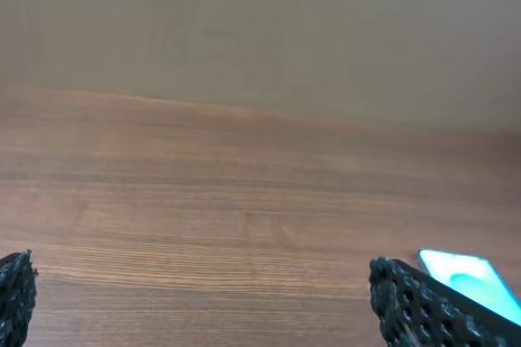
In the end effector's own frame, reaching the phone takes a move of 9.5 in right, 7.3 in down and 7.2 in forward.
